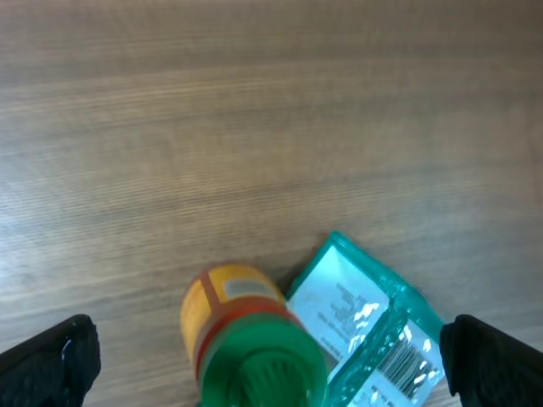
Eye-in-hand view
How far forward along the approach axis does the pale green packet located at (367, 315) sit relative to the gripper's fingertips (centimetres)? A rough figure will do.
About 13 cm along the axis.
The pale green packet located at (367, 315), left of the hand or right of it?
right
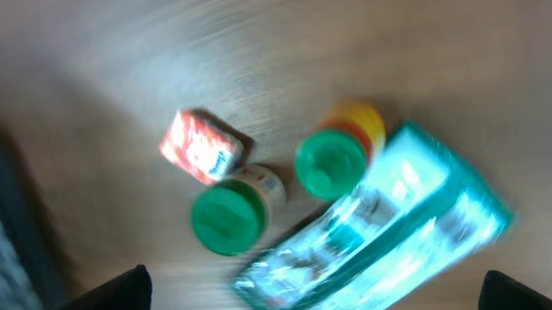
How far forward along the approach axis does the small red-and-white tissue packet located at (198, 146) sit relative to the gripper's fingertips (centimetres)? A rough figure will do.
About 25 cm along the axis.
The small red-and-white tissue packet located at (198, 146), left of the hand or right of it?
left
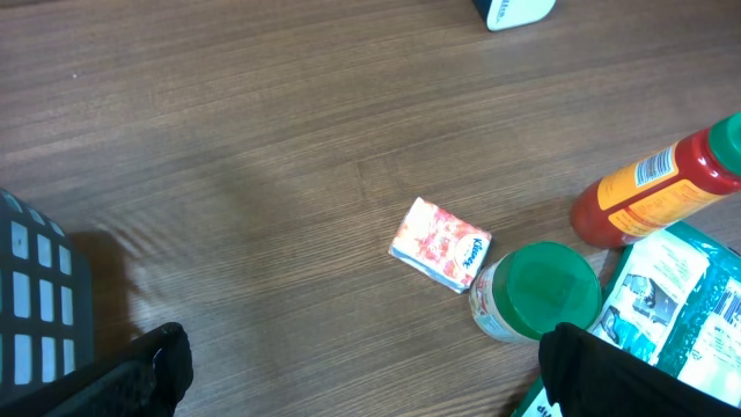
How far forward along the approach axis does the small red-and-white tissue packet located at (438, 243) sit relative to the gripper's fingertips (centimetres)? A rough figure will do.
About 20 cm along the axis.
The small red-and-white tissue packet located at (438, 243), left of the hand or right of it?
right
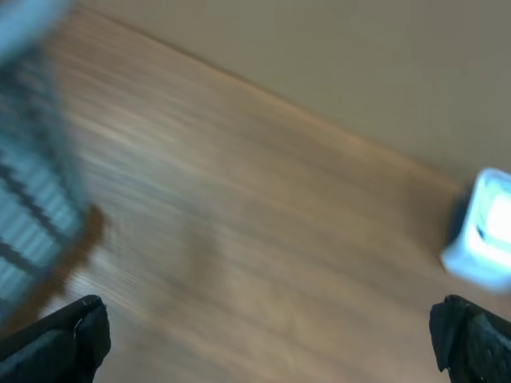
How far forward along the approach axis does the grey basket located at (11, 198) sit relative to the gripper's fingertips (centimetres)? A rough figure will do.
About 15 cm along the axis.
The grey basket located at (11, 198), left of the hand or right of it?
left
